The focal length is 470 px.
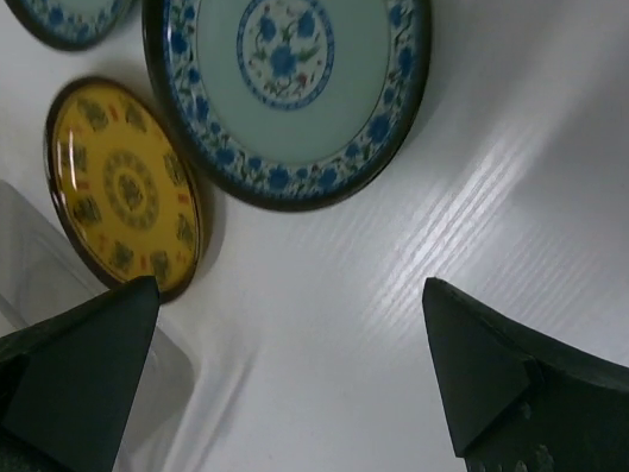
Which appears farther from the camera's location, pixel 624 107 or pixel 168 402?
pixel 168 402

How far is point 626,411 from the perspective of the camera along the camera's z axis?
56mm

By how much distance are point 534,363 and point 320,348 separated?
0.636ft

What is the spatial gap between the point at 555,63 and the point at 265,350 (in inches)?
8.57

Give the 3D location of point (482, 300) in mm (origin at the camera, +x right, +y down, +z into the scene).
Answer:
(73, 28, 205)

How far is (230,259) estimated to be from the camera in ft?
0.928

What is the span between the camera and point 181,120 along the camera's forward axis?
248 millimetres

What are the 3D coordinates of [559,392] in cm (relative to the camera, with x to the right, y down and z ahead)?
(3.7, 2.4, 7.1)

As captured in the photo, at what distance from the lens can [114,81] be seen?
0.266 metres

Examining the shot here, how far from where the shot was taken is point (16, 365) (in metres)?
0.078

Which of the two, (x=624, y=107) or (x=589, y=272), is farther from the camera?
(x=589, y=272)

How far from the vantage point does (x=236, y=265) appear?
0.281 m

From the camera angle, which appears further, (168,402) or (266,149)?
(168,402)

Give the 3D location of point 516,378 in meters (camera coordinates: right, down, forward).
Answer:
(0.036, 0.026, 0.085)

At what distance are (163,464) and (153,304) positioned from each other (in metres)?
0.340

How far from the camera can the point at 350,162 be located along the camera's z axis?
0.686ft

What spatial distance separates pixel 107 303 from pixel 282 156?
0.136 metres

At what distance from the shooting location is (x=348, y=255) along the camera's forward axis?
235 mm

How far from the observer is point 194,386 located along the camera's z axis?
34.8 centimetres

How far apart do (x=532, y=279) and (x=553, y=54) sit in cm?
8.6

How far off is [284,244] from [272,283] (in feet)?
0.092

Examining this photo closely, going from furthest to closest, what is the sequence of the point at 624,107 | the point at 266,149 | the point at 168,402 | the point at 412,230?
1. the point at 168,402
2. the point at 266,149
3. the point at 412,230
4. the point at 624,107

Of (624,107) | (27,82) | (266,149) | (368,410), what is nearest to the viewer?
(624,107)
